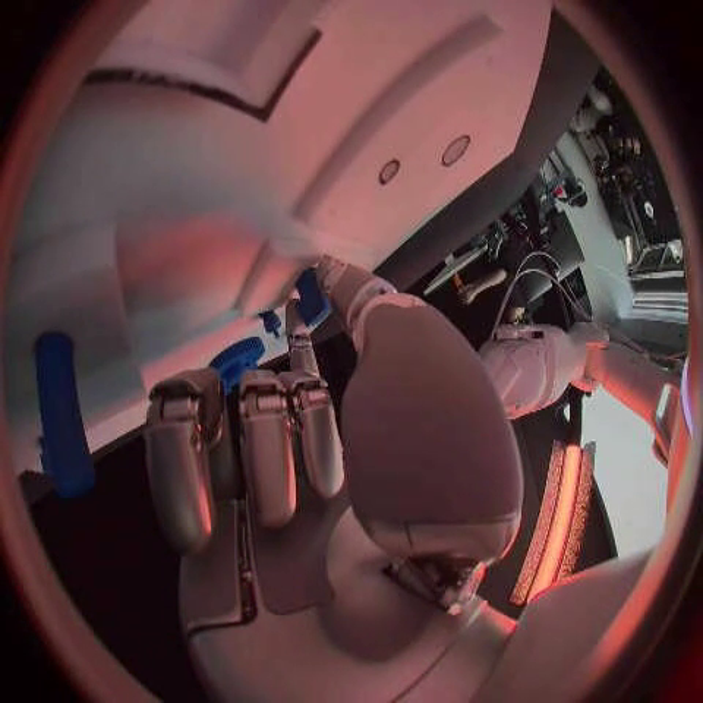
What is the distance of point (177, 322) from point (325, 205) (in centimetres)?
9.5

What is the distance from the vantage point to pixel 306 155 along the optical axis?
61mm

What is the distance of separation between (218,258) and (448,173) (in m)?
0.150

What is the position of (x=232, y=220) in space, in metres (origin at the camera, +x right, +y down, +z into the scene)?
(-0.046, -0.042, 0.065)

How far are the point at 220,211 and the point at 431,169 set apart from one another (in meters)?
0.115

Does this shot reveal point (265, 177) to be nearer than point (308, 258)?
Yes

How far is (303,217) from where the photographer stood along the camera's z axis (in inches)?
3.31

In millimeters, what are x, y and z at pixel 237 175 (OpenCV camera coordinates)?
(-37, -48, 52)

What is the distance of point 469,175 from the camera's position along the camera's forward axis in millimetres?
124

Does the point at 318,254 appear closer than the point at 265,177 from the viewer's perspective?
No

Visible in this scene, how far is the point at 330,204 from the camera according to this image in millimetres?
82

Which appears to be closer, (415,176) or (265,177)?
(265,177)

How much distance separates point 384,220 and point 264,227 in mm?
85

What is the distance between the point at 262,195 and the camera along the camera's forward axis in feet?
0.215

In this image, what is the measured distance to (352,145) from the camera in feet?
0.206

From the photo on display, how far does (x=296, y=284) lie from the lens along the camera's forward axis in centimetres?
13.0

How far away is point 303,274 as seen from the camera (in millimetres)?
124

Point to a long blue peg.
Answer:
(59, 410)
